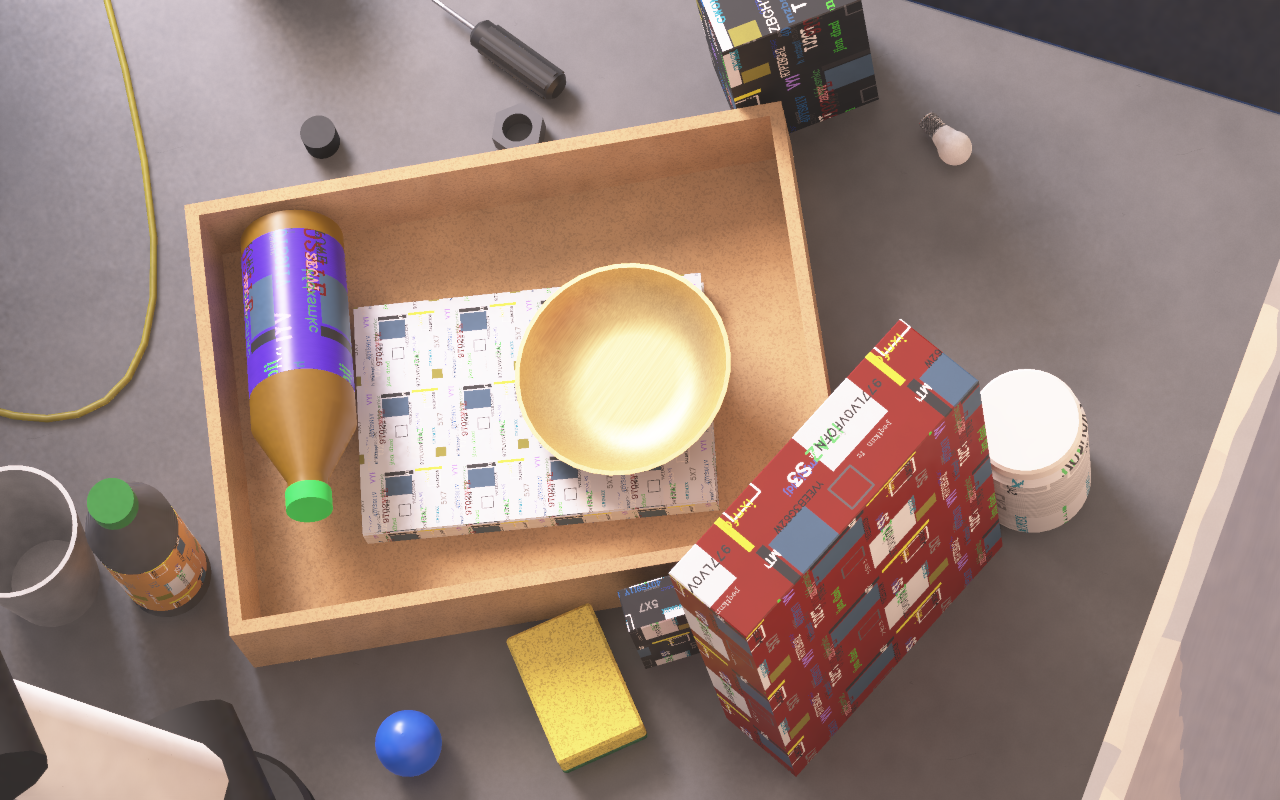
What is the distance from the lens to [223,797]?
2.58 meters

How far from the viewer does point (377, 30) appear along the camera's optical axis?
2.92m

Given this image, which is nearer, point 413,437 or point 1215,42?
point 413,437

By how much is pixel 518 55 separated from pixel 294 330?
26.5 cm

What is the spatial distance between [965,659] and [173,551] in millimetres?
510

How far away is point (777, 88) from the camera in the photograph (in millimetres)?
2784

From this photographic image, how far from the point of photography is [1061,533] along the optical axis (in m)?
2.74

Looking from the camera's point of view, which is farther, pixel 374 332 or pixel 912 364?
pixel 374 332

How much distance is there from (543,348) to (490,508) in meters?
0.11

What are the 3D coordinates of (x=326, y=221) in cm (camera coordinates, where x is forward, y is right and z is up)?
(281.5, -20.7, 11.8)

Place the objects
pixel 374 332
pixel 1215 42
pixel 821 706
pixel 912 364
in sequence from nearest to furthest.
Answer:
pixel 912 364 → pixel 821 706 → pixel 374 332 → pixel 1215 42

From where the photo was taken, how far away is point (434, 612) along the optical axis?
2720mm

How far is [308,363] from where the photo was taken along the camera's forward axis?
8.989 feet

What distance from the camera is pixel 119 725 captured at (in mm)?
2463

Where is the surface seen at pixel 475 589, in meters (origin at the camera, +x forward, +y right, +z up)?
(2.699, -0.104, -0.120)

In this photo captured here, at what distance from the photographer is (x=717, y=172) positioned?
9.353 ft

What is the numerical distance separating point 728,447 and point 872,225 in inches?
7.12
